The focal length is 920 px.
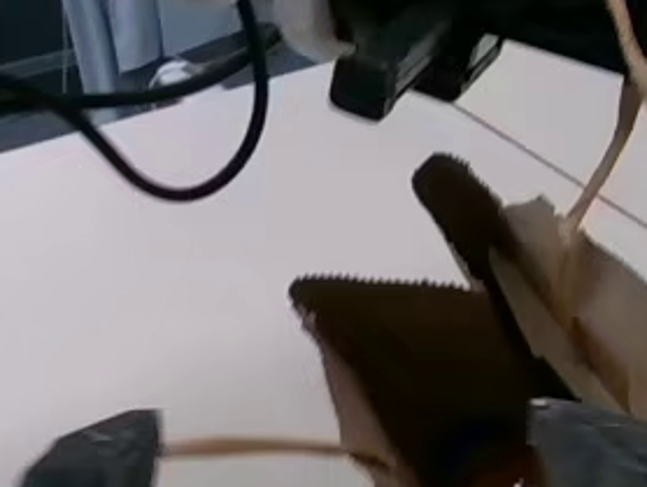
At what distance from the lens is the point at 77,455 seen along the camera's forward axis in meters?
0.082

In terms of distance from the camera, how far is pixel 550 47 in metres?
0.219

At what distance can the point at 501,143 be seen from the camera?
597 mm

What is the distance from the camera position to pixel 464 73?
232 mm

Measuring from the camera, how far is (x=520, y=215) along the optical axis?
10.01 inches

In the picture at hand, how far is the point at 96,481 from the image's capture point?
77 millimetres

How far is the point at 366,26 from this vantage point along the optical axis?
0.213 meters

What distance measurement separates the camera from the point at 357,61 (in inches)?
8.08
